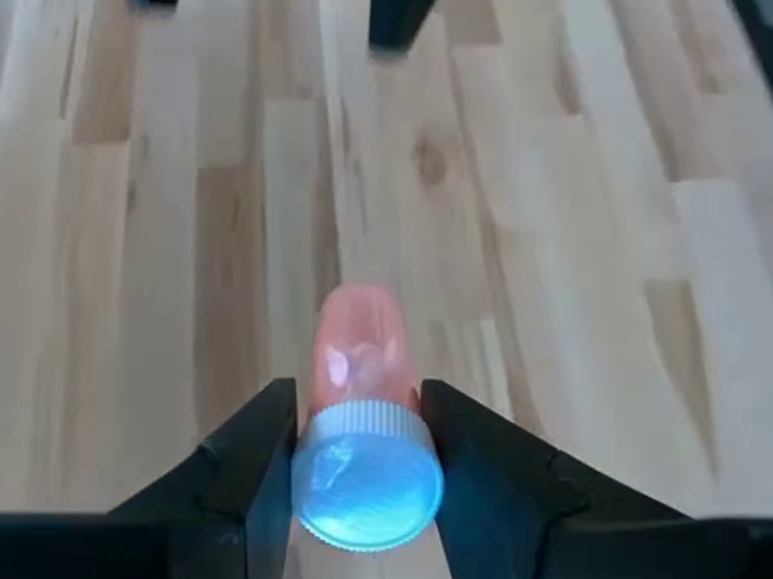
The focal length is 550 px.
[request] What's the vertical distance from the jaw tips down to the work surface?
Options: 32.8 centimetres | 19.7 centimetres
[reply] 19.7 centimetres
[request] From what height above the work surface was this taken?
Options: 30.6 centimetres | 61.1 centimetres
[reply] 30.6 centimetres
